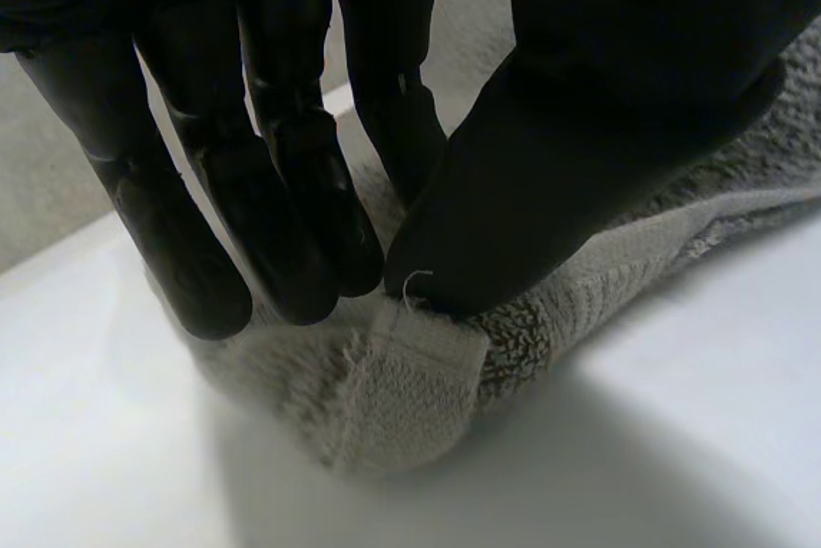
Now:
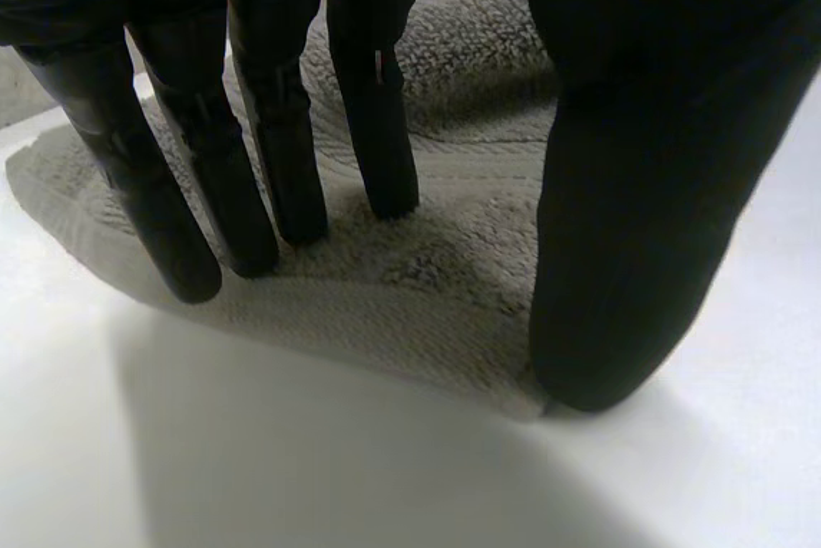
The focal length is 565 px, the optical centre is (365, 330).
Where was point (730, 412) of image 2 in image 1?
out of view
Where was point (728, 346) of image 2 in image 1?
out of view
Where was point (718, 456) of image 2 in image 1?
out of view
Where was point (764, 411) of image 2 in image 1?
out of view
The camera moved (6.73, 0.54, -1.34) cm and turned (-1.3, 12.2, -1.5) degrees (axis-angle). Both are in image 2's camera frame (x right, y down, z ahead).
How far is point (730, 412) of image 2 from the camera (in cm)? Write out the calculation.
In image 1: out of view, so can't triangulate
Depth by eye ≈ 19.0 cm
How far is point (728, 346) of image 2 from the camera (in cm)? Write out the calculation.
In image 1: out of view, so can't triangulate
Depth by eye ≈ 20.7 cm
